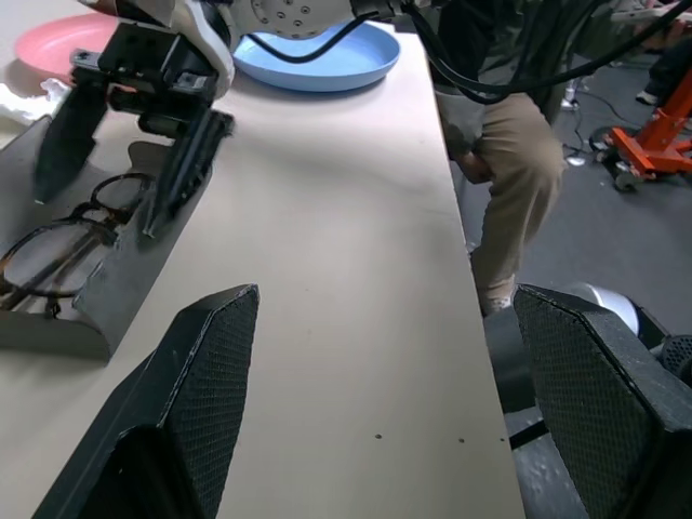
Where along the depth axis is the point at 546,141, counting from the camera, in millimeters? That's 934 mm.
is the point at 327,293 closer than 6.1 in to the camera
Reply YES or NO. NO.
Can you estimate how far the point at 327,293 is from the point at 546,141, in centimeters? The distance is about 87.4 cm.
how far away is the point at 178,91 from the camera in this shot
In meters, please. Around 0.233 m.
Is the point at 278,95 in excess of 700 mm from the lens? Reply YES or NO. NO.
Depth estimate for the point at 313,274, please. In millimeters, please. Its depth is about 253 mm.
